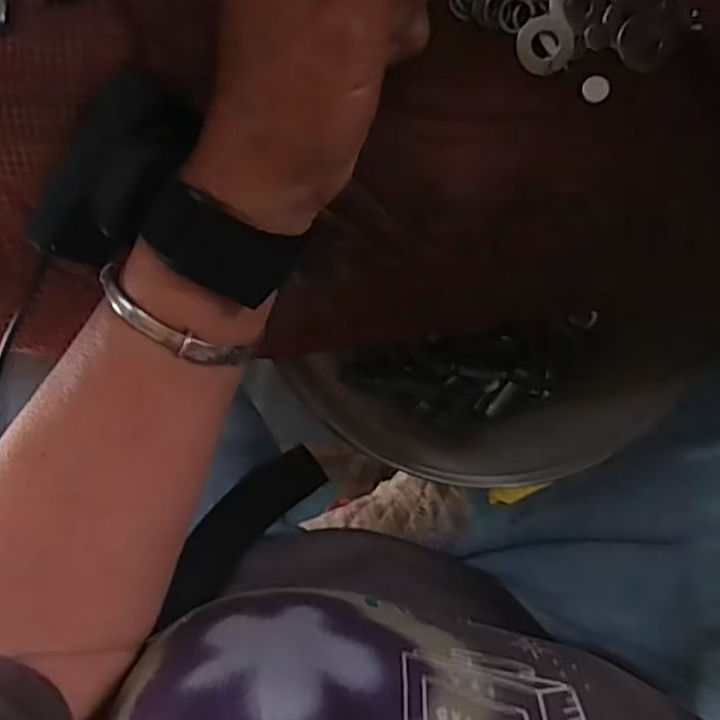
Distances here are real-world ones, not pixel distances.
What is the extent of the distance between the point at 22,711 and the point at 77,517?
56 millimetres

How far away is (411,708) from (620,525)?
0.194 meters

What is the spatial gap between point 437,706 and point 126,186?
0.198 meters

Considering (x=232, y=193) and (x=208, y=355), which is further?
(x=208, y=355)

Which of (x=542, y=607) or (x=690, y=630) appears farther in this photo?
(x=542, y=607)

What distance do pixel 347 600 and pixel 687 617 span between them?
0.186 m

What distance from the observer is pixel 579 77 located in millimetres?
246

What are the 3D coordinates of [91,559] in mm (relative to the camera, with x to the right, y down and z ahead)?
(-91, 66, 236)

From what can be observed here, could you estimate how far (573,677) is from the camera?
10.27 inches

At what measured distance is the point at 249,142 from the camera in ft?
0.654

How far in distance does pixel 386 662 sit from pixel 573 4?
25.0cm

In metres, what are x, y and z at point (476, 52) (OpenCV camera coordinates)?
(0.044, -0.117, 0.242)

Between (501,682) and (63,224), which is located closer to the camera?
(63,224)

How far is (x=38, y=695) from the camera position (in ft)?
0.732

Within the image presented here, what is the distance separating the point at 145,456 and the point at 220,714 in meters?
0.081

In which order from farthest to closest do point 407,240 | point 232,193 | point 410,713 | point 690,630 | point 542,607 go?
point 542,607
point 690,630
point 407,240
point 410,713
point 232,193

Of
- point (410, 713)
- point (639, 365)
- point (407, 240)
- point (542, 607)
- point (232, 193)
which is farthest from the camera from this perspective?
point (639, 365)

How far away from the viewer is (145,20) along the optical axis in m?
0.237

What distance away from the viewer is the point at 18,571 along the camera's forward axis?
0.231 meters

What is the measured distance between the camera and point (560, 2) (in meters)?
0.240

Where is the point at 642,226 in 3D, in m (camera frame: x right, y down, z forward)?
(0.112, -0.053, 0.260)

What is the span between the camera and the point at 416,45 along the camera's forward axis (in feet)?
0.738

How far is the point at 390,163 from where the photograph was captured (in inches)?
9.97
